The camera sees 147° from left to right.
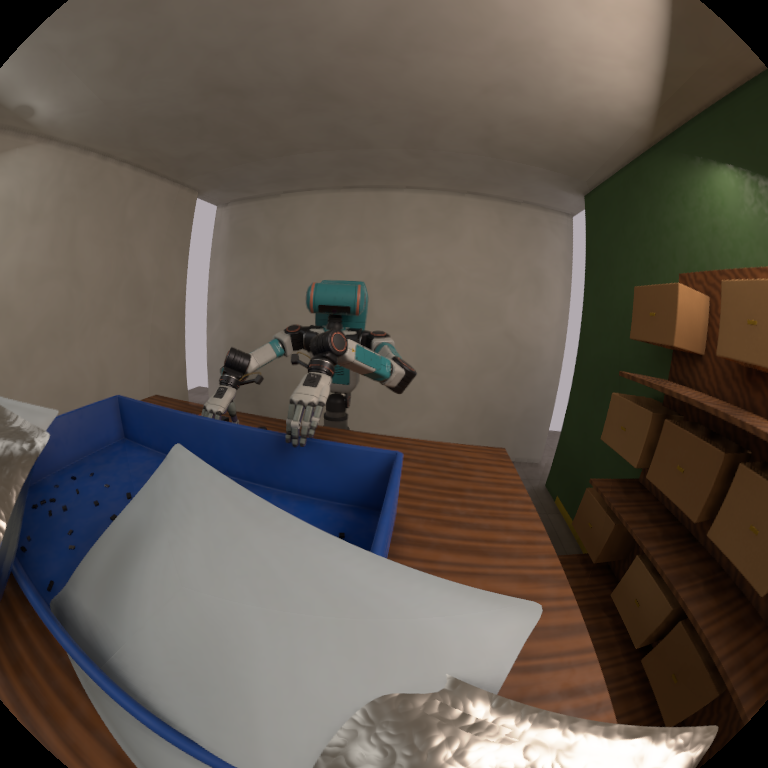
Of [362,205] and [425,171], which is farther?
[362,205]

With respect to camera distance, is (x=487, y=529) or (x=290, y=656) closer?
(x=290, y=656)

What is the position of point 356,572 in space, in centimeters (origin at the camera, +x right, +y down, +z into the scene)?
(-2.4, 16.2, 22.3)

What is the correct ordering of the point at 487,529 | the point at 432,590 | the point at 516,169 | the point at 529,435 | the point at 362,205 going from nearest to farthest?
the point at 432,590
the point at 487,529
the point at 516,169
the point at 362,205
the point at 529,435

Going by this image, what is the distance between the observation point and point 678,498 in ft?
1.782

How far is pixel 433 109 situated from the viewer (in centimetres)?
104.2

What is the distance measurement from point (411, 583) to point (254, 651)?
141 millimetres

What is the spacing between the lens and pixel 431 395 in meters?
2.513

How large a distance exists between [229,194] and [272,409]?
7.070ft

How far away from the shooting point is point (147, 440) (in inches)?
28.83

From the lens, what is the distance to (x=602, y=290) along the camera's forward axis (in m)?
1.491

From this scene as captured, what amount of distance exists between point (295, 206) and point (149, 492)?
2.717m

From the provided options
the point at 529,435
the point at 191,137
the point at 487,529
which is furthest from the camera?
the point at 529,435

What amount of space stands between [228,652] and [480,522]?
0.616 metres

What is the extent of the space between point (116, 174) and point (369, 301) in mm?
2305

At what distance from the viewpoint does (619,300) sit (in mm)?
1305

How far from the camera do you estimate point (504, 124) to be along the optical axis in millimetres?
1053

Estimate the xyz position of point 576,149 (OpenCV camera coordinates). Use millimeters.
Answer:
(1079, -1314, 1062)

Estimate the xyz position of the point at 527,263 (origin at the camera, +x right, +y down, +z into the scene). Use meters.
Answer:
(1.186, -0.996, 2.146)

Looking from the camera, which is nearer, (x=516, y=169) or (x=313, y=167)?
(x=516, y=169)

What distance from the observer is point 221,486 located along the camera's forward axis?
31.6 centimetres

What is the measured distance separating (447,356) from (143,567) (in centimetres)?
239.4

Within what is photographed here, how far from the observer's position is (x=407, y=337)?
7.992 ft
